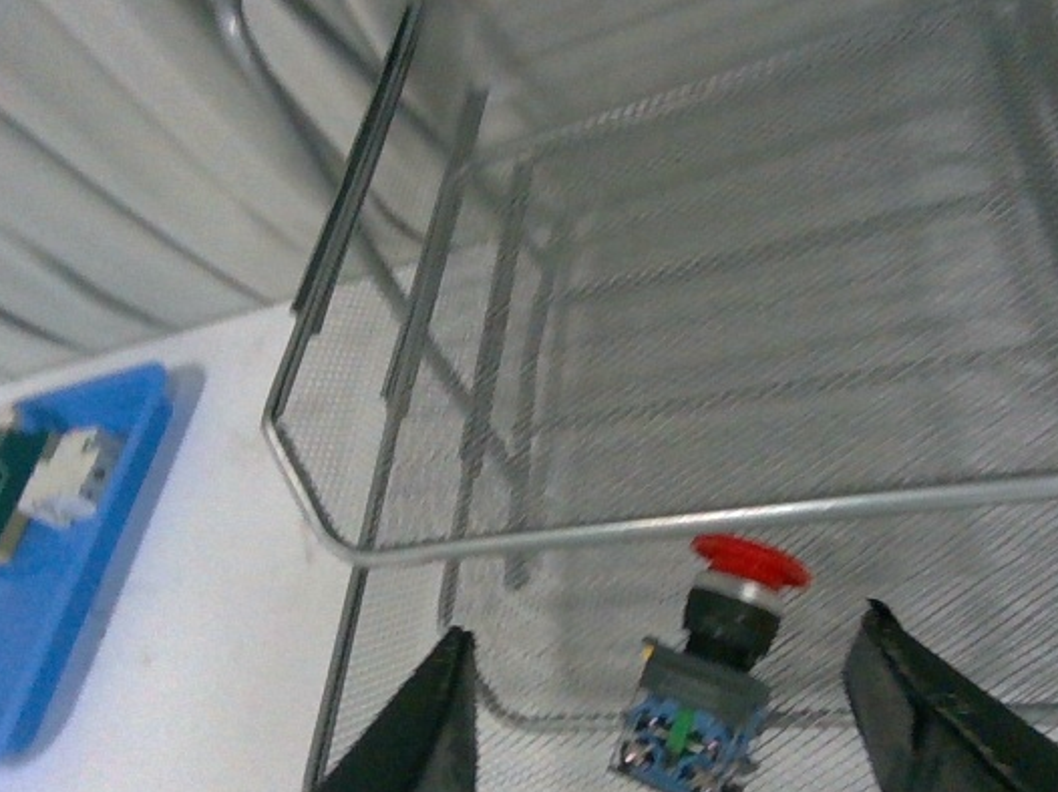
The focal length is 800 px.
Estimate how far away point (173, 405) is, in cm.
66.2
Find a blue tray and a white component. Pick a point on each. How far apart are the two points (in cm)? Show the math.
Blue tray: at (1, 628), depth ≈ 60.8 cm
White component: at (71, 475), depth ≈ 60.8 cm
Gap in the image plane ≈ 12.9 cm
Depth gap = 60.8 - 60.8 = 0.0 cm
Straight-line distance = sqrt(gap in the image plane^2 + depth gap^2) = sqrt(12.9^2 + 0.0^2) = 12.9 cm
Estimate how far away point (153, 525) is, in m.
0.592
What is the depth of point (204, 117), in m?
0.460
